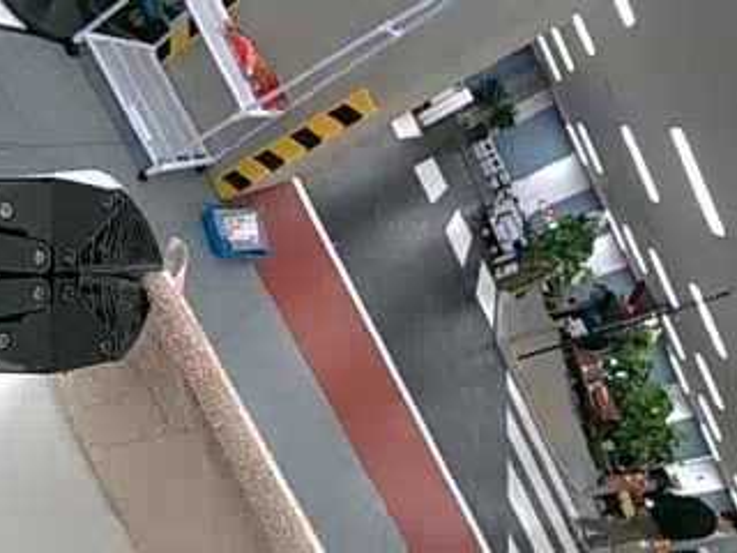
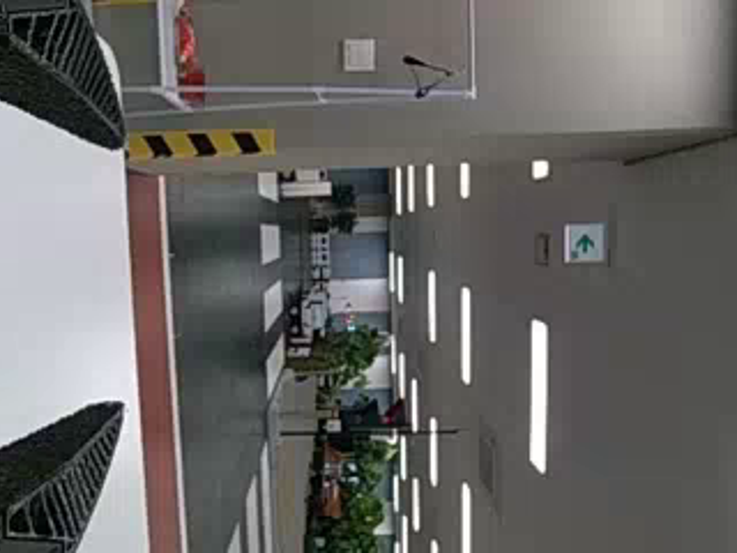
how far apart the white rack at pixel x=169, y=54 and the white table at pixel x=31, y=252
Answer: Approximately 1.56 m
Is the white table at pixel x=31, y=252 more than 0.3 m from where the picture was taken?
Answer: Yes
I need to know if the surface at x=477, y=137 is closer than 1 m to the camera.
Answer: No
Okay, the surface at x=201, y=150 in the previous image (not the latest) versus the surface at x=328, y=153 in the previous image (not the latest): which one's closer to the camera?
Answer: The surface at x=201, y=150 in the previous image (not the latest)
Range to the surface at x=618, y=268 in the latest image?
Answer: Approximately 3.07 m
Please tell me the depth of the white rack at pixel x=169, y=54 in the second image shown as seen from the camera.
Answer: Approximately 1.69 m
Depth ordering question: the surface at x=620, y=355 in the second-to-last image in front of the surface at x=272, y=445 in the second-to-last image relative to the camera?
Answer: No
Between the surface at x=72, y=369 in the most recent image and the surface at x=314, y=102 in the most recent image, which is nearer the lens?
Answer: The surface at x=72, y=369 in the most recent image
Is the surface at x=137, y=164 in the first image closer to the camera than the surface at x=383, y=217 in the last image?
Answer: Yes
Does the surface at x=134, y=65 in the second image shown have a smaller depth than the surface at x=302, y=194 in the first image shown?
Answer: Yes
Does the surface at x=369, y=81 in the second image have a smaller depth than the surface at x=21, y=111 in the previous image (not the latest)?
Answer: No
